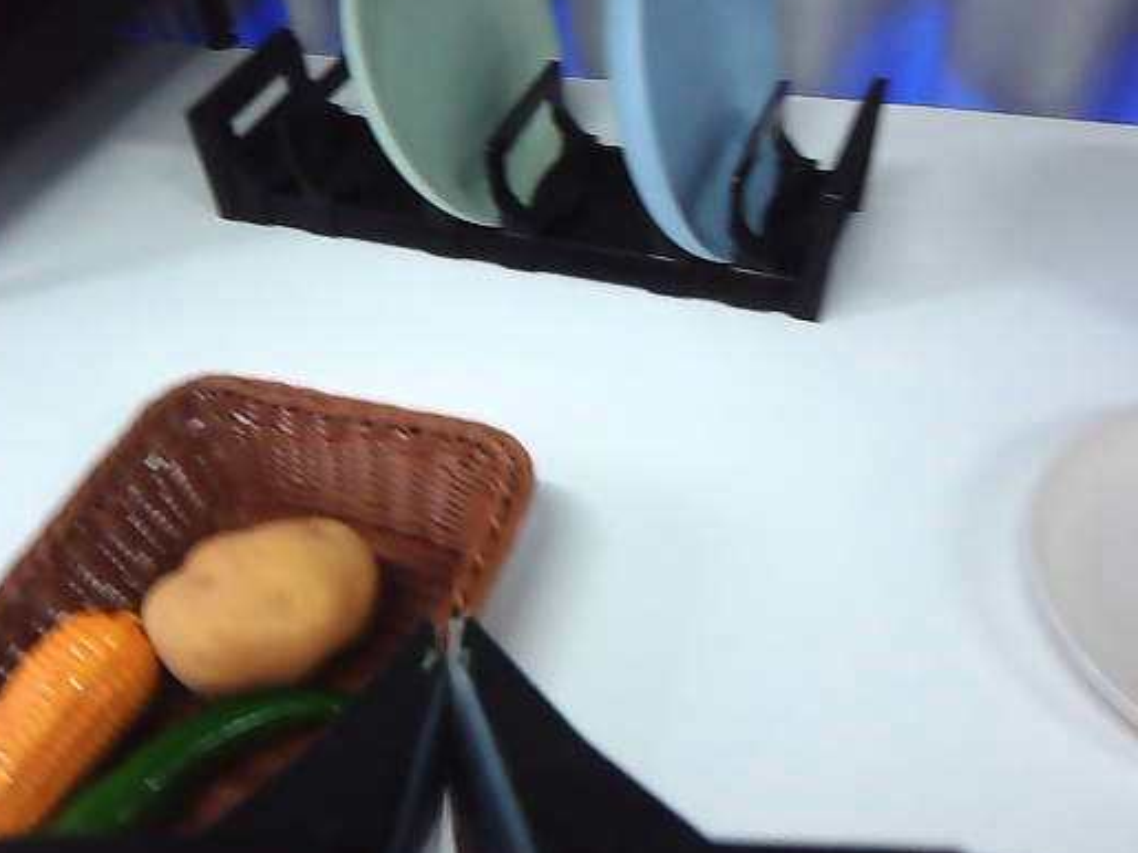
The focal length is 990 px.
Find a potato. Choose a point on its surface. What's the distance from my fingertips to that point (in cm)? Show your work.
Where the fingertips would meet: at (447, 646), depth ~ 13.4 cm
Potato: at (259, 602), depth ~ 37.5 cm
Ahead = object depth - fingertip depth = 37.5 - 13.4 = 24.1 cm
Right of the fingertips ~ -7.1 cm
Down from the fingertips ~ 3.0 cm
Straight-line distance = sqrt(ahead**2 + right**2 + down**2) = sqrt(24.1**2 + (-7.1)**2 + 3.0**2) = 25.3 cm
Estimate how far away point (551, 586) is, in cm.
45.6
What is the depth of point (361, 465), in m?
0.46
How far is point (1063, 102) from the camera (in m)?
0.65
